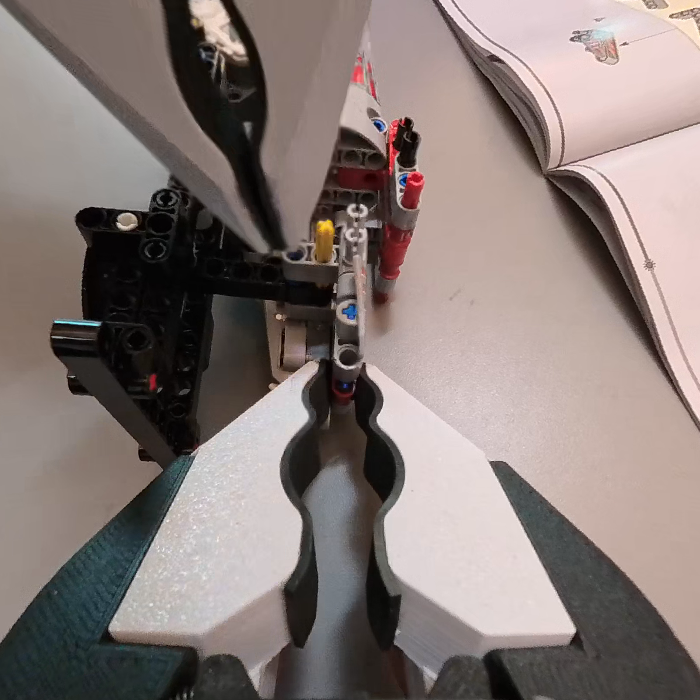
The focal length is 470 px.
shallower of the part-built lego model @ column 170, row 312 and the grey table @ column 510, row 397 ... the part-built lego model
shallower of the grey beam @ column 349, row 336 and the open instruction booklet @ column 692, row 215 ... the grey beam
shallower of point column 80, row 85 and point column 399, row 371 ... point column 399, row 371
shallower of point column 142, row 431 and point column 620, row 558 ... point column 142, row 431
